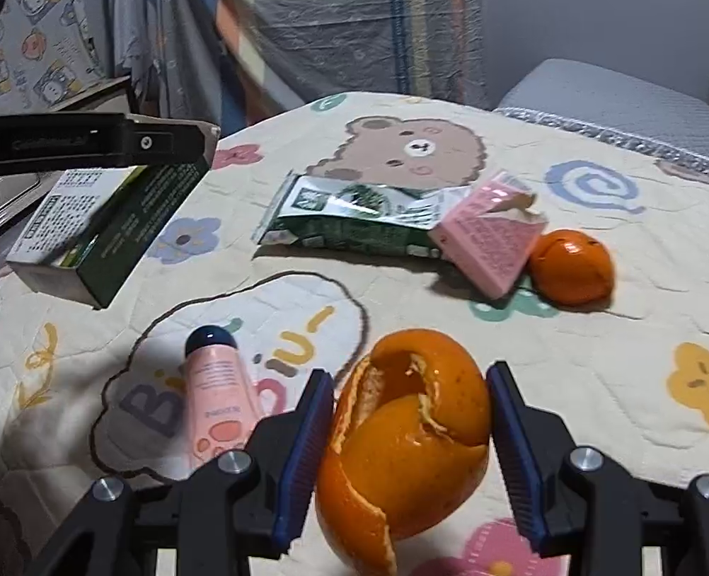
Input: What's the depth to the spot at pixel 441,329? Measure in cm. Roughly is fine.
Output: 27 centimetres
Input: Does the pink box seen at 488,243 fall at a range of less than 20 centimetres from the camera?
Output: no
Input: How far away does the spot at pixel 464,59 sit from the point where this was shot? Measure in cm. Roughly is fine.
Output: 141 centimetres
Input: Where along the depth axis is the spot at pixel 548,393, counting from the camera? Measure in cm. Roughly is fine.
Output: 22 centimetres
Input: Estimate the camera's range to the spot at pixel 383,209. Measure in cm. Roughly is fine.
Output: 34 centimetres
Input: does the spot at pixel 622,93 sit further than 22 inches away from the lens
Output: yes
